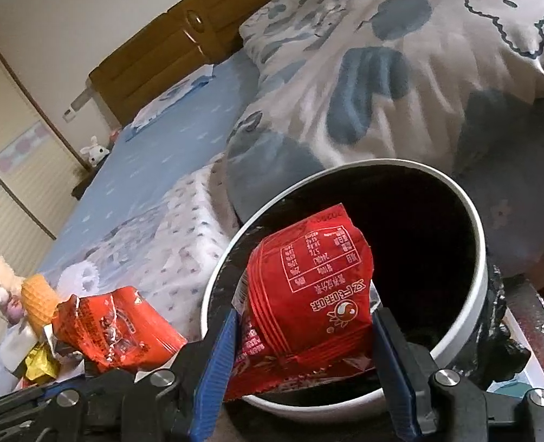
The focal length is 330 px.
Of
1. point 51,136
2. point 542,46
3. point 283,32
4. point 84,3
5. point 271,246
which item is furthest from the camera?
point 51,136

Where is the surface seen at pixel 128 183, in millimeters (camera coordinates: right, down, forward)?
(-530, -139, 1148)

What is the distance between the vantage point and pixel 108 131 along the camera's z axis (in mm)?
2409

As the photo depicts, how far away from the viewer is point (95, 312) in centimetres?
16.2

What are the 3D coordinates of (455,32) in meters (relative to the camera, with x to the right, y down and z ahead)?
(0.200, -0.215, 0.290)

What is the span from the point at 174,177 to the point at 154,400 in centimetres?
84.0

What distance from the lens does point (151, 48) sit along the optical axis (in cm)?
203.3

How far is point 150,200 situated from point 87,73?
2.00m

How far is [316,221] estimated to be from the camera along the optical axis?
0.14m

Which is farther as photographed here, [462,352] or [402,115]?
[402,115]

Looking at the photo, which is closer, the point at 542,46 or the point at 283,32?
the point at 542,46

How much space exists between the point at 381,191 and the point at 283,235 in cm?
16.0

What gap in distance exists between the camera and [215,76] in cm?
179.0

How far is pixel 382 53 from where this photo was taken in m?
0.35

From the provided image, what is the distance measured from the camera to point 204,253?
13.35 inches

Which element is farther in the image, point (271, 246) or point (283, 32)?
point (283, 32)

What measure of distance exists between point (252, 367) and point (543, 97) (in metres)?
0.39

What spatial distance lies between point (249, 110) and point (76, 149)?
8.519 ft

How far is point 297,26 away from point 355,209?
44.72 inches

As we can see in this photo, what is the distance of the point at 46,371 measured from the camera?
0.33 metres

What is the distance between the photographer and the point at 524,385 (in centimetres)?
25.4

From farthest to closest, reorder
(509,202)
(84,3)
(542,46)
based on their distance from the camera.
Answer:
1. (84,3)
2. (509,202)
3. (542,46)

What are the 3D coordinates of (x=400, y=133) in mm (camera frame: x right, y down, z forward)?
(130, -90, 315)
